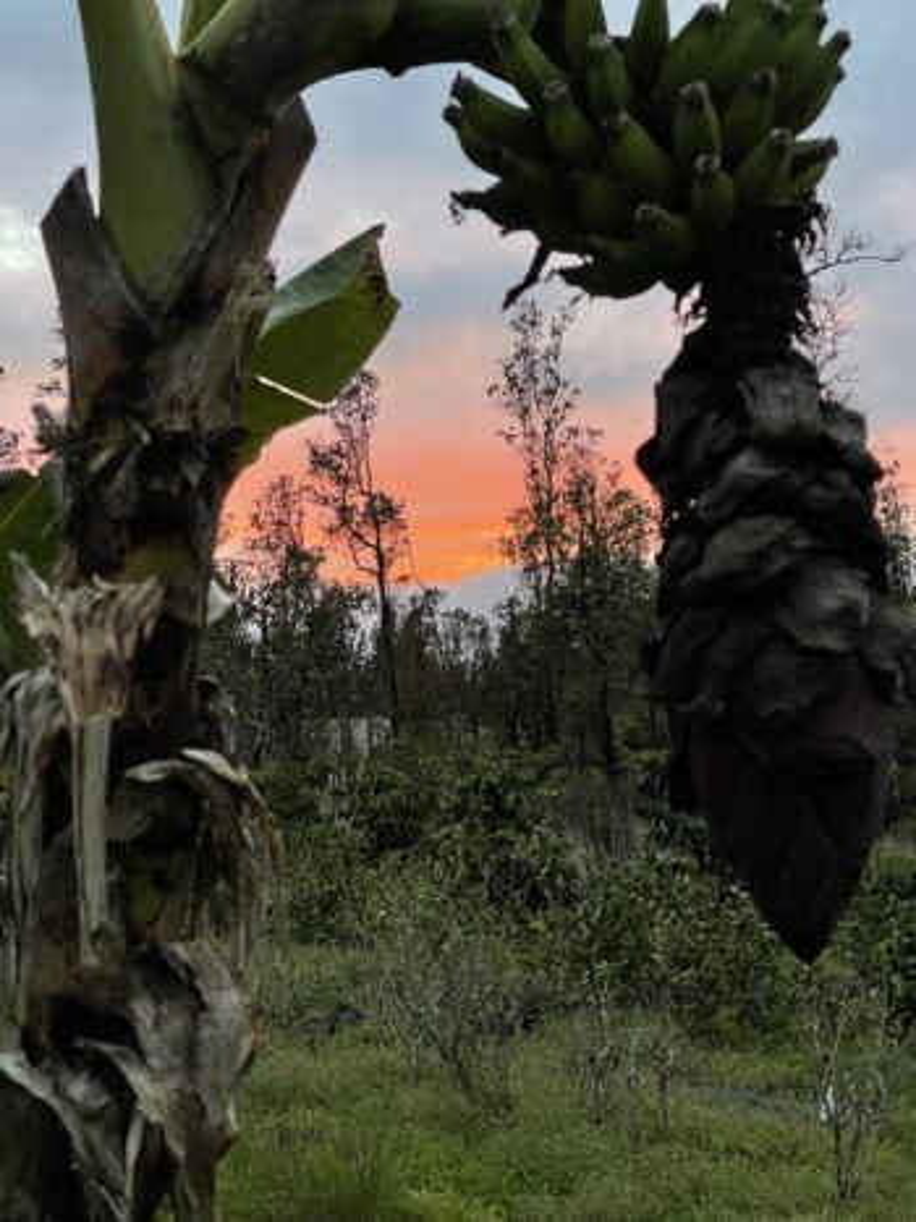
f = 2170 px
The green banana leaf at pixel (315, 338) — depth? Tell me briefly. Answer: 2.42 m or so.
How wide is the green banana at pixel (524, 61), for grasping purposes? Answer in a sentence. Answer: My estimate is 0.04 m.
